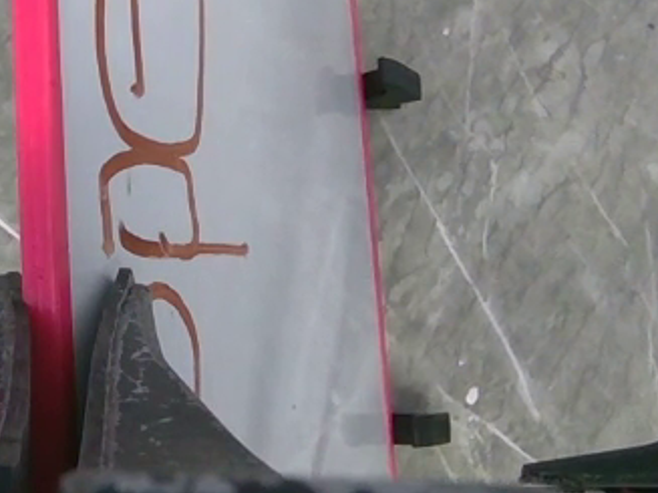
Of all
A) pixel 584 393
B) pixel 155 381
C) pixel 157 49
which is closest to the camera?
pixel 155 381

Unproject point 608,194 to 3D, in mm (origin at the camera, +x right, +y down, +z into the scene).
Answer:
(129, -26, 456)

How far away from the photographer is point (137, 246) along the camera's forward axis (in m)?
0.15

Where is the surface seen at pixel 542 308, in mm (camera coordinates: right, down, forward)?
(95, 28, 440)

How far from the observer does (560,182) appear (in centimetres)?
44.9

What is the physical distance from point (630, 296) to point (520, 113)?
10.0 centimetres

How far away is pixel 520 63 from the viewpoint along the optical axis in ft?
1.47

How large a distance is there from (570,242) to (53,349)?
0.37 m

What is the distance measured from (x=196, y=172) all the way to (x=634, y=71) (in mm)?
338

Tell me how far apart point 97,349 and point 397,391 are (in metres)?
0.32

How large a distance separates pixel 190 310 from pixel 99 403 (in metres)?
0.08

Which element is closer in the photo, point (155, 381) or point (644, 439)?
point (155, 381)

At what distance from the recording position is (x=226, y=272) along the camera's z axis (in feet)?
0.65

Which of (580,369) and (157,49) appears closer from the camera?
(157,49)

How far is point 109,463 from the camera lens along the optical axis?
75 mm

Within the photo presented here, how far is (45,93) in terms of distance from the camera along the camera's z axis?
0.411 ft

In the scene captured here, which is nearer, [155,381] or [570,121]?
[155,381]

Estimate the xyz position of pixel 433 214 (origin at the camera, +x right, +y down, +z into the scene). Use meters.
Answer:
(0.046, -0.015, 0.427)

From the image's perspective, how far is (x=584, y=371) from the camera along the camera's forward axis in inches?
17.44

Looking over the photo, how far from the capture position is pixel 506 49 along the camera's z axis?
1.469 ft

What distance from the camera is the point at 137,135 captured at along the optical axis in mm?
158

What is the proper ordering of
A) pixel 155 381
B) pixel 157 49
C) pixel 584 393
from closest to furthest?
pixel 155 381 < pixel 157 49 < pixel 584 393

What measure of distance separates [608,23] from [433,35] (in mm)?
91
